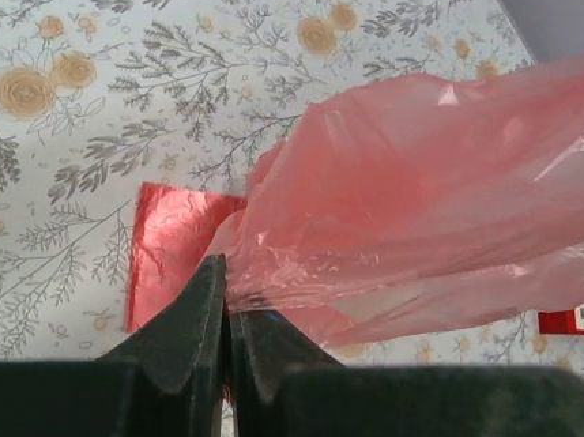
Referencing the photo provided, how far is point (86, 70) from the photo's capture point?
39.2cm

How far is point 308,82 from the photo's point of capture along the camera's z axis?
0.482m

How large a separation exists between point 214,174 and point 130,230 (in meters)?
0.082

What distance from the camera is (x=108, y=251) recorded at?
0.376 m

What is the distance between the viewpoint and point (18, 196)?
35.5cm

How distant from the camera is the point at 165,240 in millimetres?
397

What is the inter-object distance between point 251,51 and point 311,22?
0.073 meters

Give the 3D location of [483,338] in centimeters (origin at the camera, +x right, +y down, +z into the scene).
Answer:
(17.5, 11.0, 51.4)

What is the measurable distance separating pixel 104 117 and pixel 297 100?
17.0cm

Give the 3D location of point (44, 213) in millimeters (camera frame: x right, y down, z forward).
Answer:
(-175, -4, 360)

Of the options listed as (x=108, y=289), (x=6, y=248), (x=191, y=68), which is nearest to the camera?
(x=6, y=248)

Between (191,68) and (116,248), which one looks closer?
(116,248)

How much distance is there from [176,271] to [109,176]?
8.7 cm

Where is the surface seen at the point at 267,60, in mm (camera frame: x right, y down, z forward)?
(-22, -139, 467)

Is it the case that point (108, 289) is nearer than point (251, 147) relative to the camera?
Yes

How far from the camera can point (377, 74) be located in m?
0.519

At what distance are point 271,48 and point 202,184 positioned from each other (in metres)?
0.145

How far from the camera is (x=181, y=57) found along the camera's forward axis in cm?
43.1

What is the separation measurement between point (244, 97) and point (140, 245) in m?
0.155

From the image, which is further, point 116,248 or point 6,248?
point 116,248

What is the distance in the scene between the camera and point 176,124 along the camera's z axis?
1.370 ft

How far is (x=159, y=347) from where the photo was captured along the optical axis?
8.3 cm

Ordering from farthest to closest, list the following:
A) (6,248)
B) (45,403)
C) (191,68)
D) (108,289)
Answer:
(191,68) → (108,289) → (6,248) → (45,403)
